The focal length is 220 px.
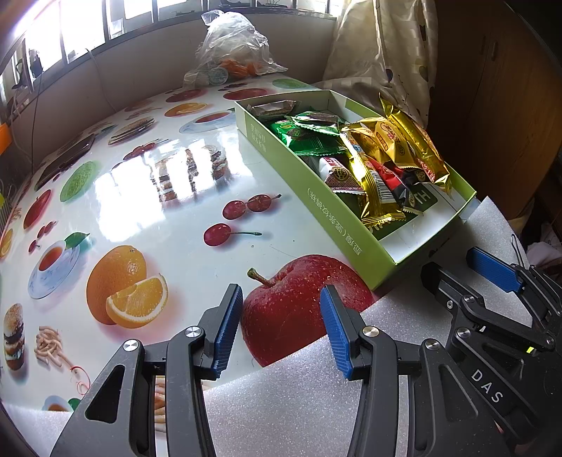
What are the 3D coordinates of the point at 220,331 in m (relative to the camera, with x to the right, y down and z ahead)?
(-0.024, 0.038, 0.079)

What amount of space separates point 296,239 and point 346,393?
0.105 m

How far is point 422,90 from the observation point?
16.79 inches

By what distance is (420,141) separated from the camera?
0.160 m

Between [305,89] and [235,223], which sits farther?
[305,89]

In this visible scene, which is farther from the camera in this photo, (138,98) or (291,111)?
(138,98)

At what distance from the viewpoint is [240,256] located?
0.466ft

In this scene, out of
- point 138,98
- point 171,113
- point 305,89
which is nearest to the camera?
point 171,113

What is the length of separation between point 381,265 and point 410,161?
0.127m

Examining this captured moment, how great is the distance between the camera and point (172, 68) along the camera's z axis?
393 millimetres

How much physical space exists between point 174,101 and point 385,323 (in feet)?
1.619

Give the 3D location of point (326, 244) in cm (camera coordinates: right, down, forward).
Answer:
(3.3, 0.6, 14.8)

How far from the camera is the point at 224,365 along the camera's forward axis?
7.2 centimetres

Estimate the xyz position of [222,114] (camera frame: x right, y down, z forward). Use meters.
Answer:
(-0.086, -0.183, 0.280)

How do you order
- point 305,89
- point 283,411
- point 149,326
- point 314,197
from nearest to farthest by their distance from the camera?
point 283,411 < point 149,326 < point 314,197 < point 305,89

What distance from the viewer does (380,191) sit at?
5.95 inches

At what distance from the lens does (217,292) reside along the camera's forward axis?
12.7 cm

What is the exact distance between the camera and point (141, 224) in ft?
0.513

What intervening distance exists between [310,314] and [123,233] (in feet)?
0.532

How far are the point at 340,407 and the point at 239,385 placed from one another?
5.5cm

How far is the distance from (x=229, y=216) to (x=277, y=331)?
0.092m

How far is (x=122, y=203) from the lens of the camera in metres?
0.172

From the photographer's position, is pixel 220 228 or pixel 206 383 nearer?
pixel 206 383
